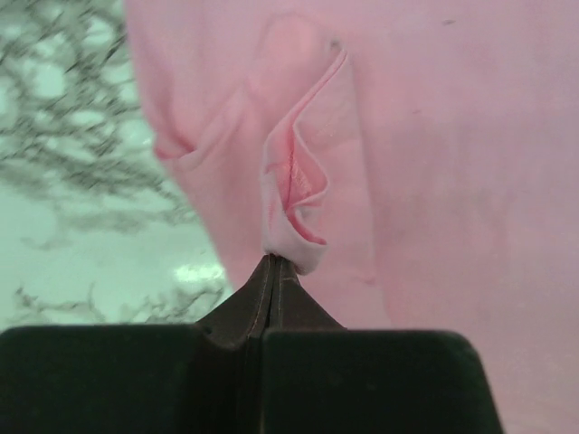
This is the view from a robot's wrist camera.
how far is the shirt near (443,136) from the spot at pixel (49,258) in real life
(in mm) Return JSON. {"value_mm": 266}
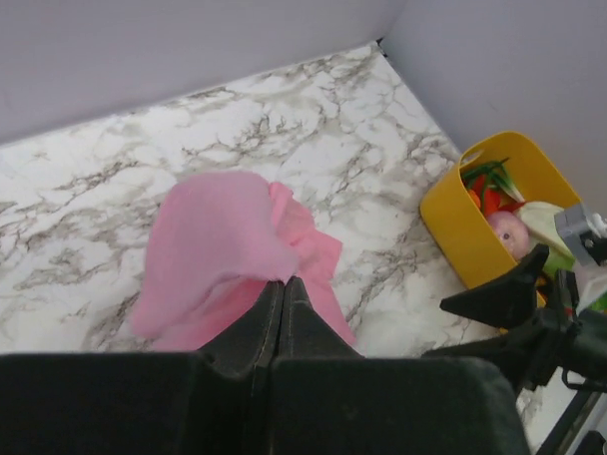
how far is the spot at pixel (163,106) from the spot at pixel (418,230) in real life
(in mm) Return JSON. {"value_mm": 429}
